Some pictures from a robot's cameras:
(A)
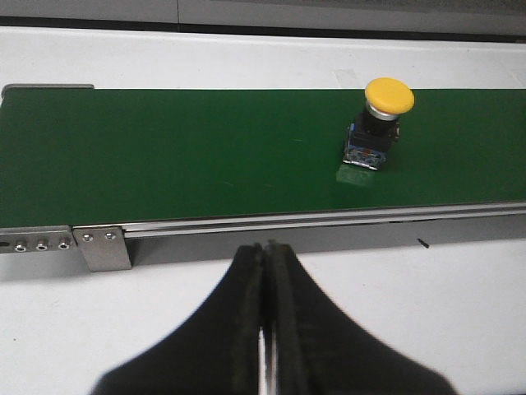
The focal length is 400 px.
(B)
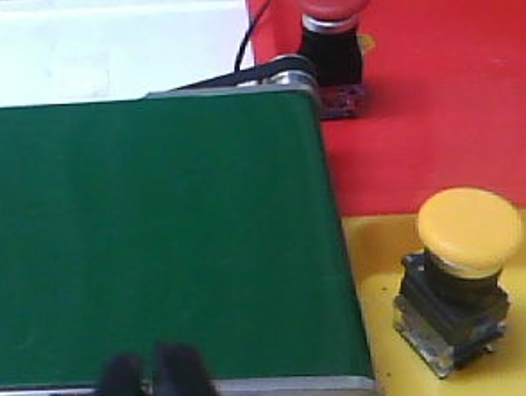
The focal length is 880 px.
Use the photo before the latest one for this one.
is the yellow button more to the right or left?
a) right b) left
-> a
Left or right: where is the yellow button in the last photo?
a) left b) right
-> b
